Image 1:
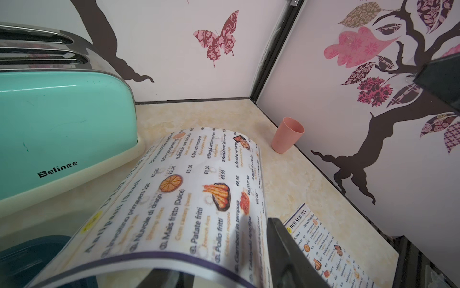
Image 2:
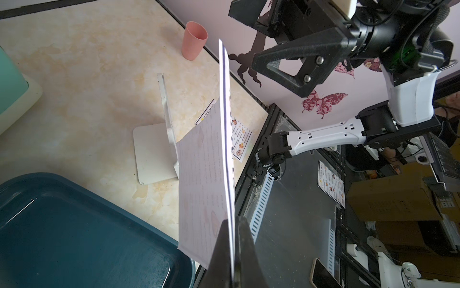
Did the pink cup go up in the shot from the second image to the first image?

no

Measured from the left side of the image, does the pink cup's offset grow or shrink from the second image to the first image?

grow

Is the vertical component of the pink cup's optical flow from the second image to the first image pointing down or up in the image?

down

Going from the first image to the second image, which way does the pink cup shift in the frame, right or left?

left

